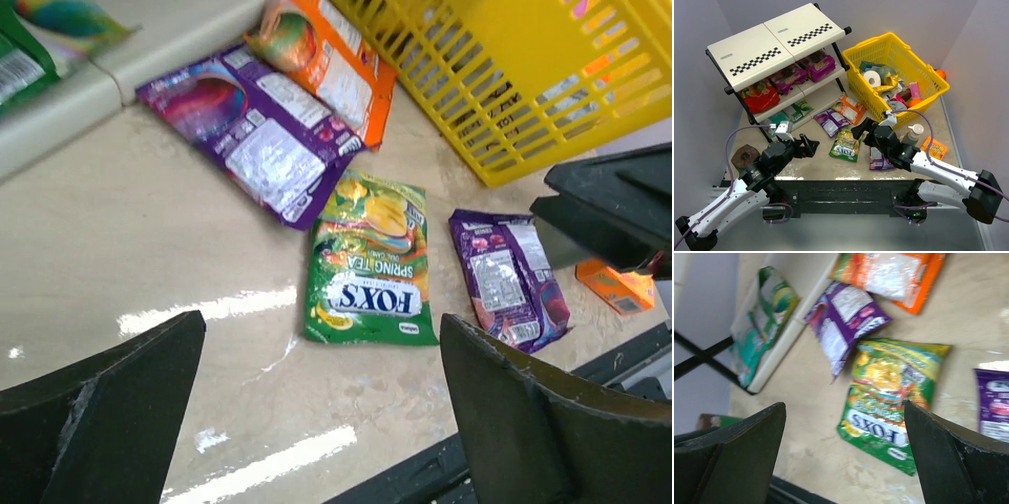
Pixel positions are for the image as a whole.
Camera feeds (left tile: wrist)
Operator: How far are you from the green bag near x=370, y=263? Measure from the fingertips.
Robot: About 8.2in.
